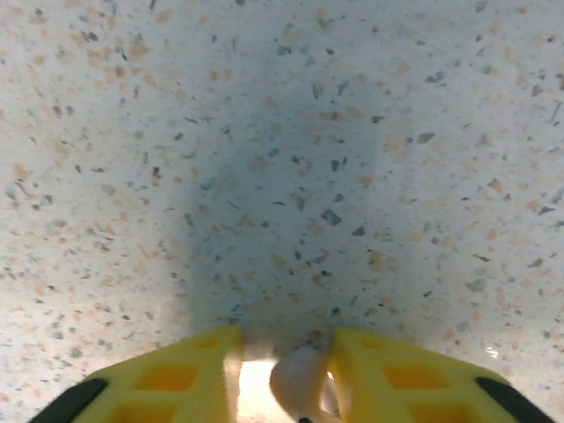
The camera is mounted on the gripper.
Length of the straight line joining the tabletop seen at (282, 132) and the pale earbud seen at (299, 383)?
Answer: 0.063 metres
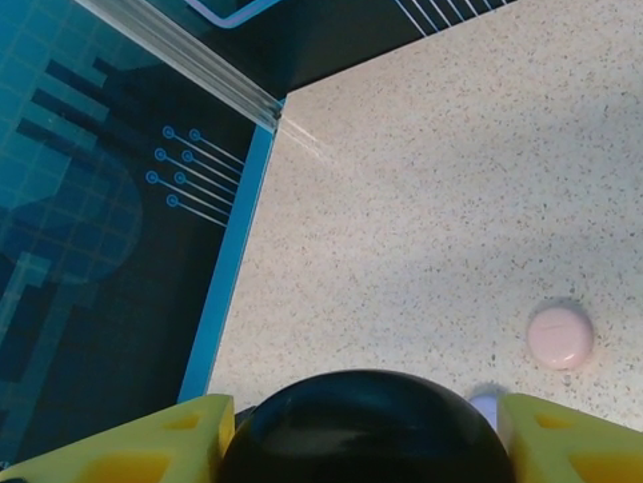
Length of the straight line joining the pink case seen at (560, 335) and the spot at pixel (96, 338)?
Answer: 0.551 metres
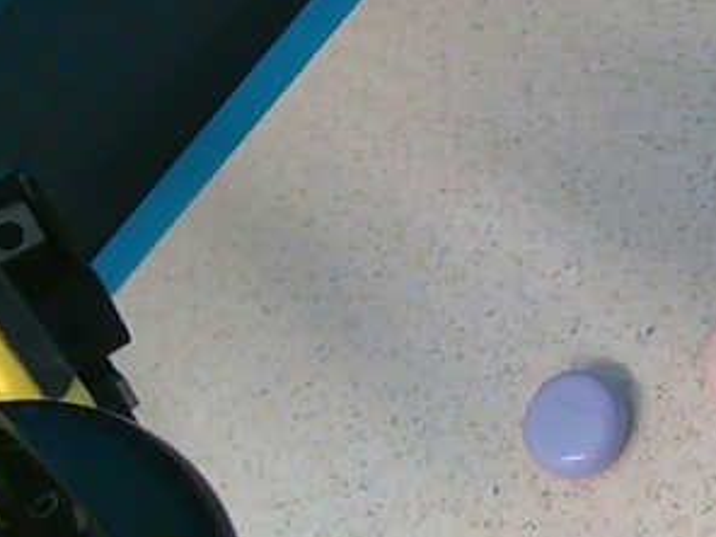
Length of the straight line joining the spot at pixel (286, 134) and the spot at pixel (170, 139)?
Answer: 0.136 metres
